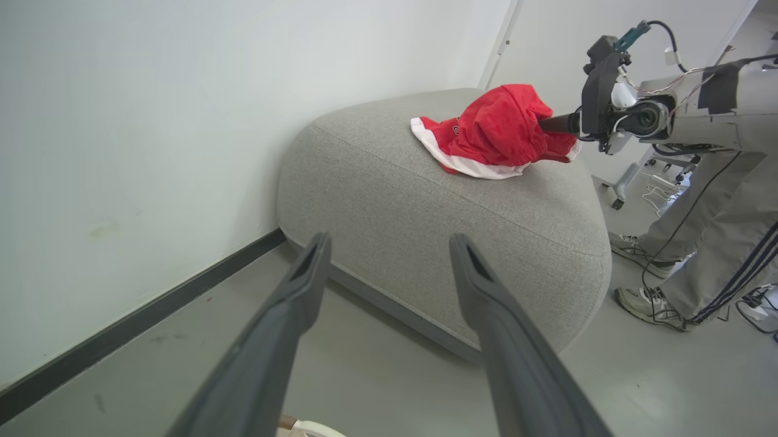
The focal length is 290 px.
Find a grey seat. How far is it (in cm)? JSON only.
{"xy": [437, 206], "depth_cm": 43.3}
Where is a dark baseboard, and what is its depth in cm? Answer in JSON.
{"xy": [152, 315], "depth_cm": 46.4}
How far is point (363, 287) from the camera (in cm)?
54.2
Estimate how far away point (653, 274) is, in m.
1.115
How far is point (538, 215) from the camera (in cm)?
42.4
